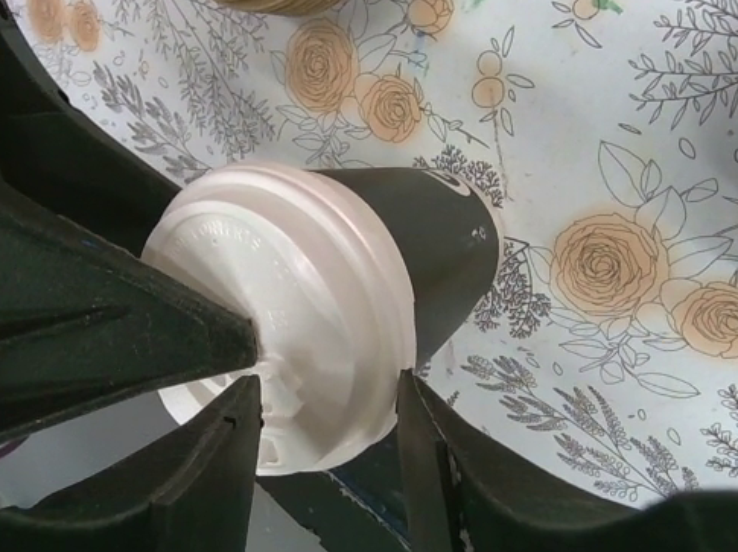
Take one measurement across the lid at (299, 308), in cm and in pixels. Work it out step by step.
Real size ≈ 8.2 cm
Opposite edges: (223, 167), (372, 441)
Size in pixels = √((372 − 223)² + (441 − 167)²) = 312 px
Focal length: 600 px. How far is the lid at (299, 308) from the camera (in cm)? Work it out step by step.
Depth = focal length × real size / size in pixels = 600 × 8.2 / 312 = 15.8 cm
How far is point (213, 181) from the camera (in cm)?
15.6
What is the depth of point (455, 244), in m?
0.206
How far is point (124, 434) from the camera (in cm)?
47.7
